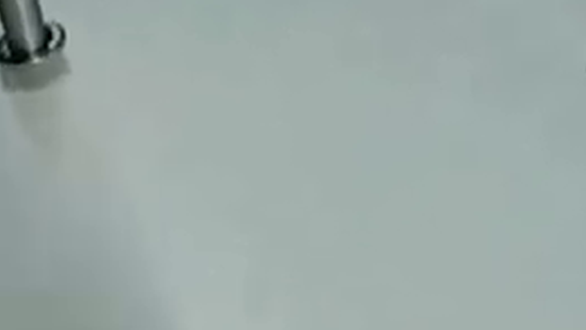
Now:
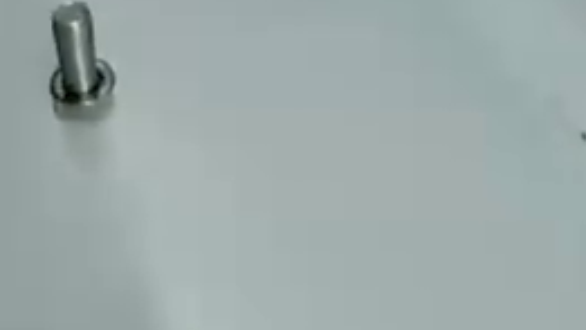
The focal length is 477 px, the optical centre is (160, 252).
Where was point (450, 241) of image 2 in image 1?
[479, 177]
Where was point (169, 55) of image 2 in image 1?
[130, 18]
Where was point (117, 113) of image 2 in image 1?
[72, 76]
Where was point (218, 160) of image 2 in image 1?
[194, 111]
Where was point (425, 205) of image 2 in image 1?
[443, 141]
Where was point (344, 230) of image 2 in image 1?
[356, 172]
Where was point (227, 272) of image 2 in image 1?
[219, 231]
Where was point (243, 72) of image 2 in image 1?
[214, 26]
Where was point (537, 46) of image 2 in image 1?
out of view
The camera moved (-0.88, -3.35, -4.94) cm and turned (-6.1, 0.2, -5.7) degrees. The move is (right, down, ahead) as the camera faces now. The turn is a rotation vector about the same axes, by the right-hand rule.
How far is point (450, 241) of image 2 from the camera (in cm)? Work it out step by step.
Match in image 1: (479, 177)
Lens distortion: too large to triangulate
Estimated depth ≈ 23.2 cm
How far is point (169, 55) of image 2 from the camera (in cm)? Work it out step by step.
Match in image 1: (130, 18)
Lens distortion: too large to triangulate
Estimated depth ≈ 27.3 cm
